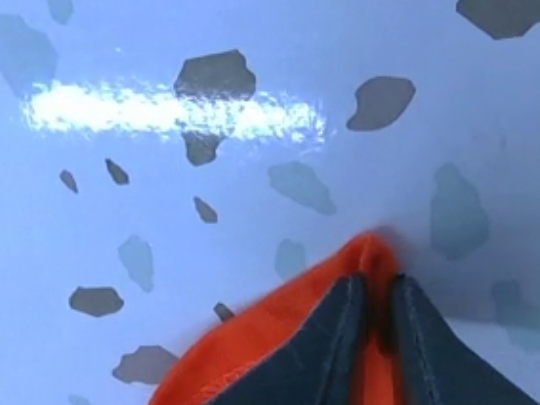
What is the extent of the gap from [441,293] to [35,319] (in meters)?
0.098

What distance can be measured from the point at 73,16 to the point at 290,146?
4.6 centimetres

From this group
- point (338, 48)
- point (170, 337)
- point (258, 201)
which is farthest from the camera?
point (170, 337)

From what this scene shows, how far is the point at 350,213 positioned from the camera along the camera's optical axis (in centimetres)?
14.4

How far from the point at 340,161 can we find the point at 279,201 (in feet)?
0.052

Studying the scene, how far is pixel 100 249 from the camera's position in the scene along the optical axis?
169 millimetres

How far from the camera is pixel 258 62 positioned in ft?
0.446

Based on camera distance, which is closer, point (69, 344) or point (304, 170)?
point (304, 170)

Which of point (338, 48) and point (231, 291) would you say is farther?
point (231, 291)

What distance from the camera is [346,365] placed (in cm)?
11.1

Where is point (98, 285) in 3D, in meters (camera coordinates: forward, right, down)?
(0.174, -0.038, 0.018)

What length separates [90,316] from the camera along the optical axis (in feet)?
0.590

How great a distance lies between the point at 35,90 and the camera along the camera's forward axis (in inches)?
6.09

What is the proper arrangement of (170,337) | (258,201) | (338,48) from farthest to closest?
(170,337) → (258,201) → (338,48)

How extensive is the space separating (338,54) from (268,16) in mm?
14

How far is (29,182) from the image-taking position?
0.167 meters

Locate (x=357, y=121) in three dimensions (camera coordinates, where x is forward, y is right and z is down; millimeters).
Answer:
(135, 16, -15)

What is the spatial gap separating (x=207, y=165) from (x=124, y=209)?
0.023m

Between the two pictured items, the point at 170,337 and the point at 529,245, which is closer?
the point at 529,245

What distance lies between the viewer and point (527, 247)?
0.135 metres

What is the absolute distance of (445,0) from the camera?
0.120 meters

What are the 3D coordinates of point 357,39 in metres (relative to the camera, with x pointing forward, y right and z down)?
(0.128, 0.015, -0.028)
